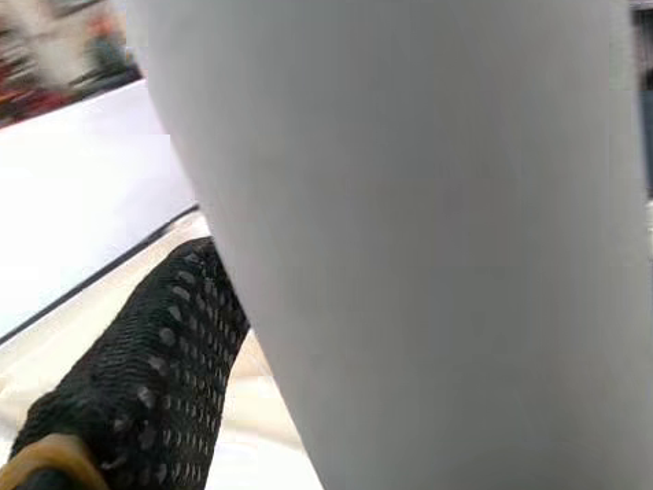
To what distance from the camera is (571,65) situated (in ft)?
0.14

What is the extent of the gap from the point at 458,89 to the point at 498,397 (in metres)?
0.03

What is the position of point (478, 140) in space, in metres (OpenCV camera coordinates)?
(0.012, -0.008, 0.044)

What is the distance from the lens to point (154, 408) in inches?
2.32

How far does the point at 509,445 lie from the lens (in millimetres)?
52

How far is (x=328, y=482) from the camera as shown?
0.206 ft

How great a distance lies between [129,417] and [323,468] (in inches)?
0.85

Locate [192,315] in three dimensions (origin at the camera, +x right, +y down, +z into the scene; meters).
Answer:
(-0.017, 0.009, 0.070)

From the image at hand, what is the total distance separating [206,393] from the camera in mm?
68

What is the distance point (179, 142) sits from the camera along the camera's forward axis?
5.2cm

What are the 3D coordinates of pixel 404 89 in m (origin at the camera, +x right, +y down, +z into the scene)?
(0.006, -0.012, 0.043)

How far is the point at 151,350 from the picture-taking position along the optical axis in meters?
0.06

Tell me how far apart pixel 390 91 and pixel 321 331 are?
2.3cm

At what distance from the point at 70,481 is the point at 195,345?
0.062 feet

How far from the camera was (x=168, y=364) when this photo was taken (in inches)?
2.45

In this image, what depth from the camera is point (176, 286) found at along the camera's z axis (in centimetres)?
7.2
